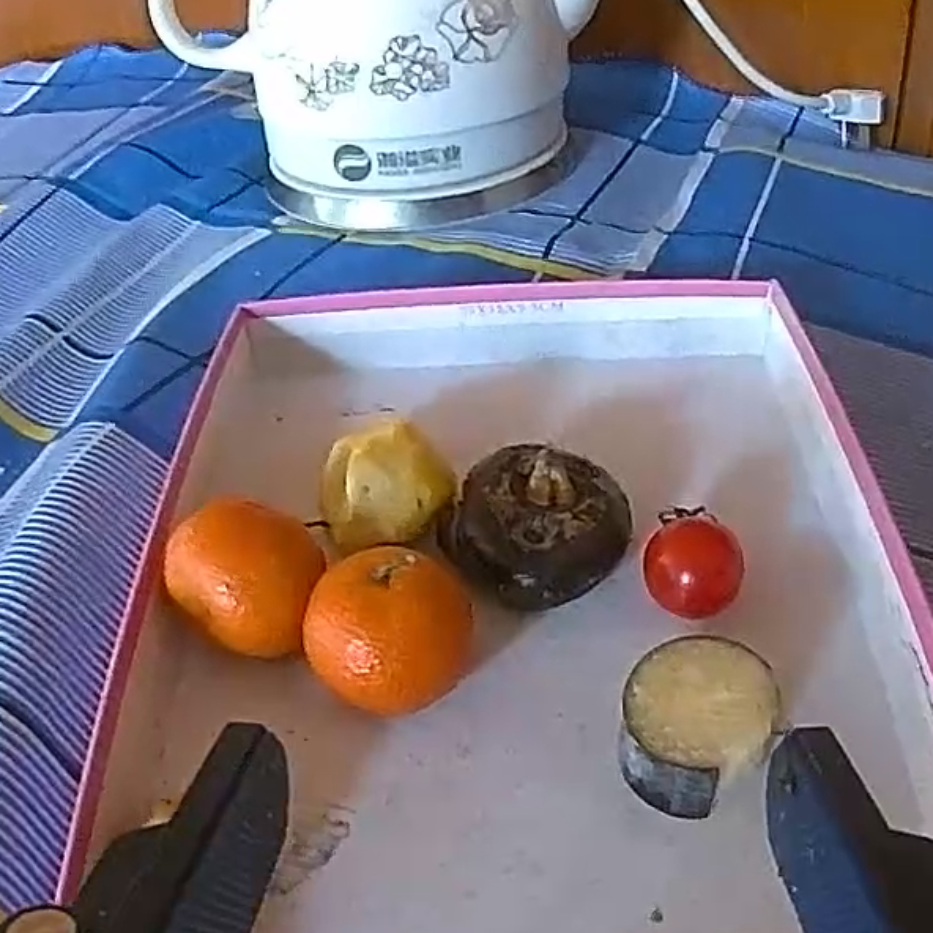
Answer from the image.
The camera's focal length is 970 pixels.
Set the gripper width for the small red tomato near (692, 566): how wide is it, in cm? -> 2.7 cm
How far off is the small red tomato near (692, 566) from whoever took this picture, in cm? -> 23.9 cm
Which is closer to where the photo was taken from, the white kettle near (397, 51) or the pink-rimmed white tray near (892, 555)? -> The pink-rimmed white tray
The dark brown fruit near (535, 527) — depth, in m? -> 0.246 m
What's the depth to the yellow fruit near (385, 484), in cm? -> 25.2 cm
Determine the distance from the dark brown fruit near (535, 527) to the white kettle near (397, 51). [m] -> 0.236 m
